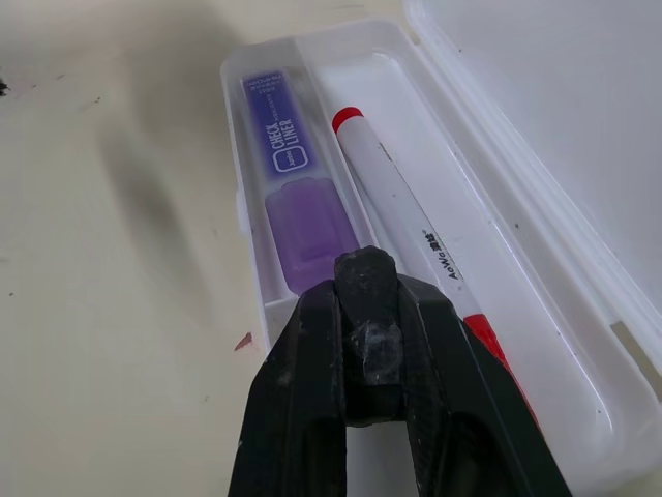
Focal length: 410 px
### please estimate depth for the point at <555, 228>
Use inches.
5.6 in.

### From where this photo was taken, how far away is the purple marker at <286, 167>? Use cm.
15.3 cm.

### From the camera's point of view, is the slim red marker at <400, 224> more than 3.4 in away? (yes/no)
Yes.

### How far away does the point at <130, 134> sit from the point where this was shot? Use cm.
19.6 cm.

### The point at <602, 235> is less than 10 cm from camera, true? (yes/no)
No.

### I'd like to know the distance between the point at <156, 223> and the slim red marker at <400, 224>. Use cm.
9.8 cm.

